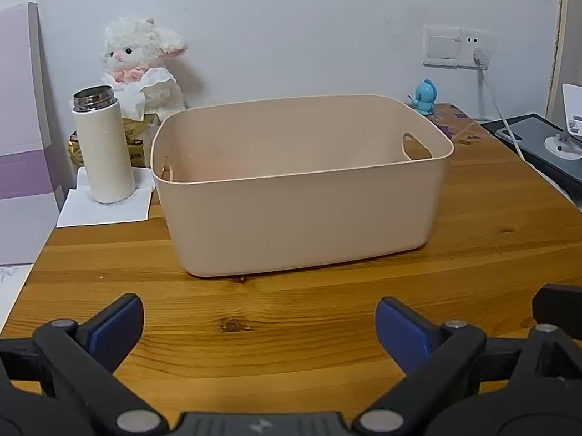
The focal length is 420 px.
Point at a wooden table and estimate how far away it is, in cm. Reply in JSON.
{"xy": [317, 318], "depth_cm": 36.5}
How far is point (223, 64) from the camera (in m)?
0.793
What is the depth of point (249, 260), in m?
0.393
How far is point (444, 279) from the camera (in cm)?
39.5
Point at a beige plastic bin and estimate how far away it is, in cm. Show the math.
Position in the image: (305, 195)
Endpoints: (159, 200), (449, 162)
Size in pixels = sqrt((449 - 159)^2 + (200 - 162)^2) = 292 px
True size ≈ 26.8 cm
Depth = focal length * true size / size in pixels = 420 * 26.8 / 292 = 38.5 cm
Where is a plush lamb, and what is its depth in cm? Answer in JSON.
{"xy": [141, 74], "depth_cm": 67.5}
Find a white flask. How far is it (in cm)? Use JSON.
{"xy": [101, 145], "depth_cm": 50.9}
